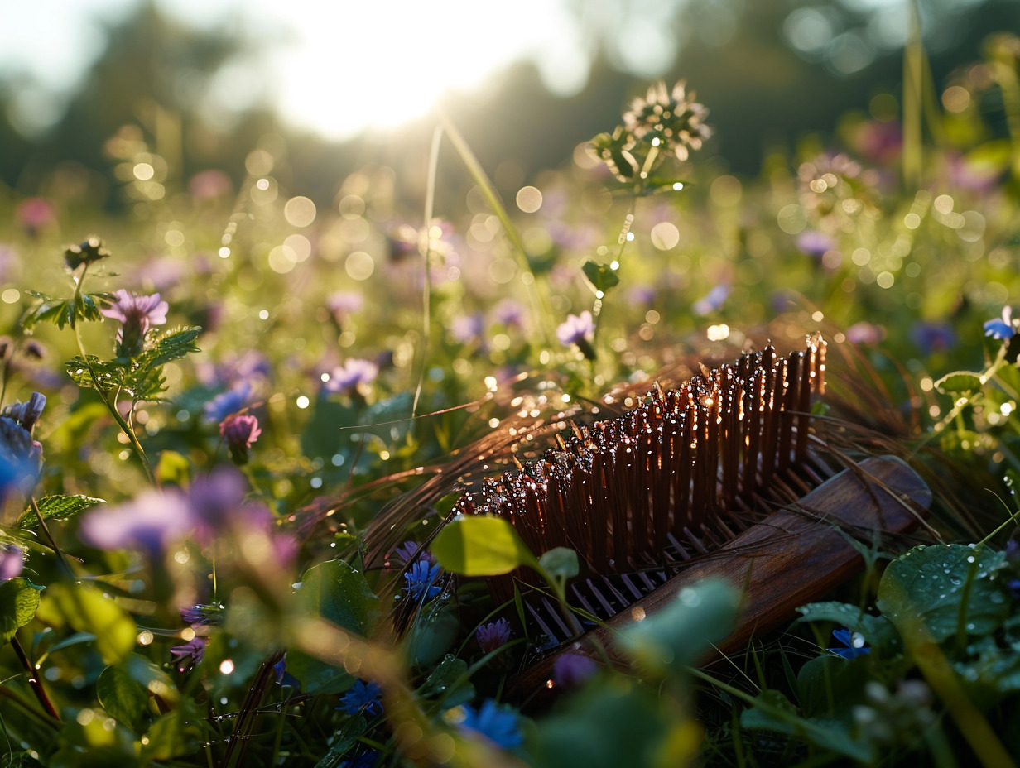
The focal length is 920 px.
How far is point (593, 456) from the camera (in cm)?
31.3
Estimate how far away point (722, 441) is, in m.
0.34
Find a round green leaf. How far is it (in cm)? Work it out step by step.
Pixel: (480, 547)
Edge pixels: (432, 543), (530, 551)
Apparent size = √((530 - 432)² + (551 - 543)²) = 98 px
Actual size ≈ 2.7 cm
Distance from the camera = focal length · actual size / apparent size = 920 · 2.7 / 98 = 25.3 cm
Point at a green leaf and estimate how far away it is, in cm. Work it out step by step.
Pixel: (945, 591)
Edge pixels: (878, 589), (1005, 592)
Apparent size = √((1005 - 878)² + (592 - 589)²) = 127 px
Actual size ≈ 3.9 cm
Distance from the camera = focal length · actual size / apparent size = 920 · 3.9 / 127 = 28.3 cm
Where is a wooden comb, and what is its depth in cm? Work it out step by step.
Pixel: (699, 501)
Edge pixels: (491, 579), (906, 465)
Apparent size = √((906 - 491)² + (579 - 465)²) = 430 px
Actual size ≈ 15.1 cm
Distance from the camera = focal length · actual size / apparent size = 920 · 15.1 / 430 = 32.3 cm
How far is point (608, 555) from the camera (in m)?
0.32
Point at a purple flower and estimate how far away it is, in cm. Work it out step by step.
Pixel: (141, 522)
Edge pixels: (79, 534), (193, 512)
Apparent size = √((193 - 79)² + (534 - 512)²) = 116 px
Actual size ≈ 2.8 cm
Distance from the camera = focal length · actual size / apparent size = 920 · 2.8 / 116 = 22.2 cm
